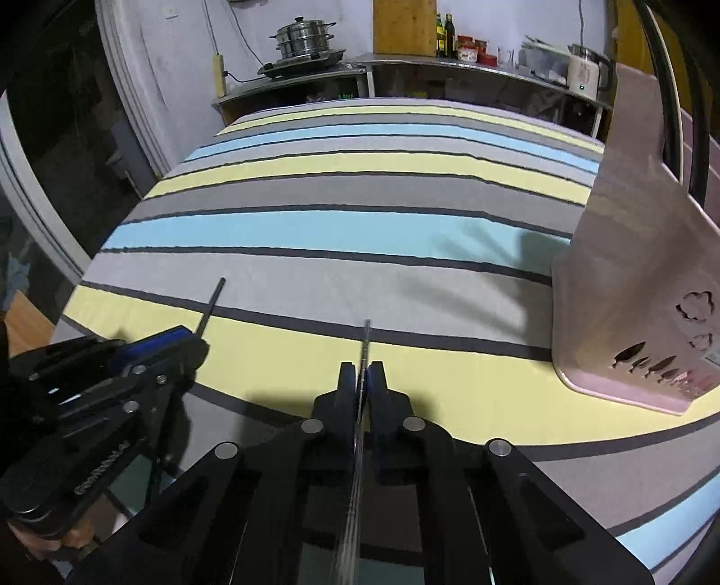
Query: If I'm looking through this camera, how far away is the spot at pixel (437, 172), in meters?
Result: I'd estimate 0.22 m.
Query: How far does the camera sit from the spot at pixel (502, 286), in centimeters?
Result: 14 cm from the camera.
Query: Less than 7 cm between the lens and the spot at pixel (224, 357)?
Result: nope
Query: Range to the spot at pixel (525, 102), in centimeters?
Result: The camera is 94 cm from the spot at pixel (525, 102).
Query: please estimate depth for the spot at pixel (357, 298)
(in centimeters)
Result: Roughly 15 cm from the viewpoint.
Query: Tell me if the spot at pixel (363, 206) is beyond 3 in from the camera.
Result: yep
